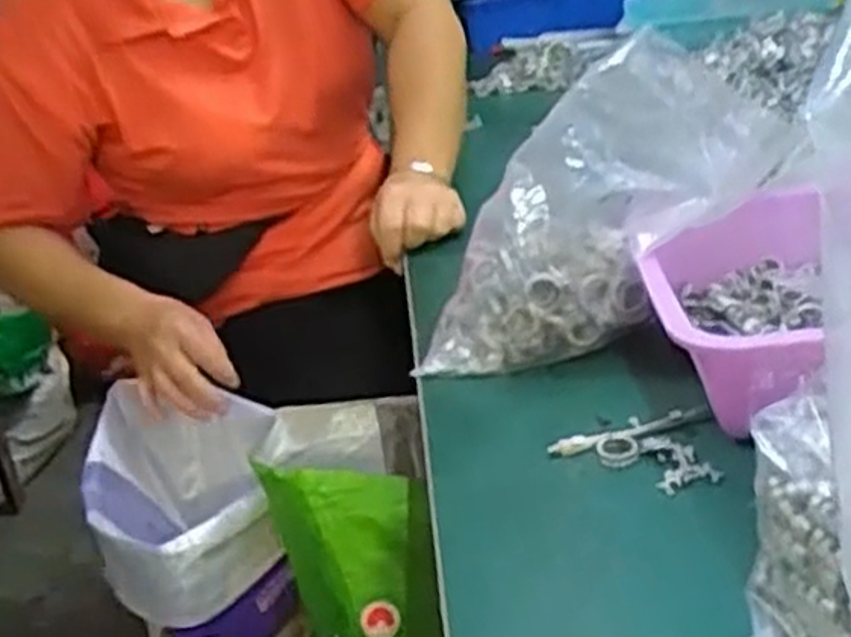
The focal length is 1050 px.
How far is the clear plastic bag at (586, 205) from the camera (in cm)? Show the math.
Edge pixels: (708, 67), (423, 376)
Physical size ~ 28.2 cm
Apparent size = sqrt((708 - 423)**2 + (376 - 67)**2) = 420 px
Depth = focal length * physical size / apparent size = 1050 * 28.2 / 420 = 70.5 cm
